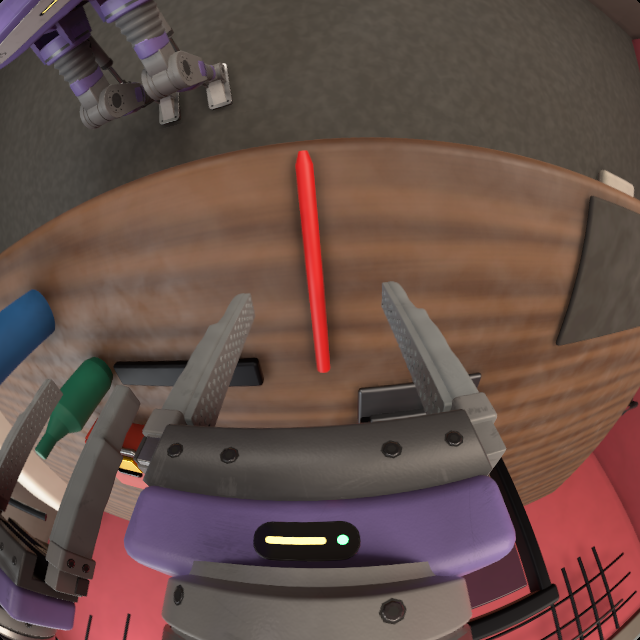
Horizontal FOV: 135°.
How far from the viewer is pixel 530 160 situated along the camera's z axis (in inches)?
6.09

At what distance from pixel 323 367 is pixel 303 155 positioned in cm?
17.1

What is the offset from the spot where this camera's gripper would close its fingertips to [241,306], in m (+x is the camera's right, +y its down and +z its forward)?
(-0.042, 0.005, -0.019)

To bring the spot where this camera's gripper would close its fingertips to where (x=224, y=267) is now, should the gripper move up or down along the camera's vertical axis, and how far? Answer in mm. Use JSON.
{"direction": "up", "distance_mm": 28}

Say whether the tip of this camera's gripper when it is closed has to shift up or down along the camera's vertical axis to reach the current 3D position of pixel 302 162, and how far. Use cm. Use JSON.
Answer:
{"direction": "up", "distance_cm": 8.9}

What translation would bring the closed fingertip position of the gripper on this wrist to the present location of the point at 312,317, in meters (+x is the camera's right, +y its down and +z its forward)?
(-0.004, 0.011, 0.046)

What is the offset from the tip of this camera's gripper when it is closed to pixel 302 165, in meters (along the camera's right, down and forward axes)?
(-0.009, -0.087, -0.012)

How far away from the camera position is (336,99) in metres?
0.701

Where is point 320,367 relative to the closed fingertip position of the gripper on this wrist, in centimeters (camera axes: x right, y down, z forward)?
(0.2, 5.5, 6.9)

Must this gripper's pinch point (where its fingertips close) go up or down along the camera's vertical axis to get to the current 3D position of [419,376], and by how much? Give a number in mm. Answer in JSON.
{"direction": "down", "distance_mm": 35}

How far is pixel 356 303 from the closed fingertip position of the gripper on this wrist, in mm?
60

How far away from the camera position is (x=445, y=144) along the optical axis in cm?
15.8

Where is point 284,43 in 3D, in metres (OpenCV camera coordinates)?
(-0.122, -0.951, 0.580)

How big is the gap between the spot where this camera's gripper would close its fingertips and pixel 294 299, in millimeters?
52

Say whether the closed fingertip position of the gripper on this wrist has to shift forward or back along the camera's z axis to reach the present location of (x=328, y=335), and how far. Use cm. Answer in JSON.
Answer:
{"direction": "forward", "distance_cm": 6.6}

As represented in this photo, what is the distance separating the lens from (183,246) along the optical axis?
0.192 meters

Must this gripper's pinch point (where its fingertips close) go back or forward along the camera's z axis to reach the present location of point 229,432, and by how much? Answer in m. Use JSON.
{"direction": "back", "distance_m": 0.107}

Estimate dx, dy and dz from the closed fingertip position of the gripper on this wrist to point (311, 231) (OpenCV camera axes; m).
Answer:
(-0.004, -0.047, 0.010)
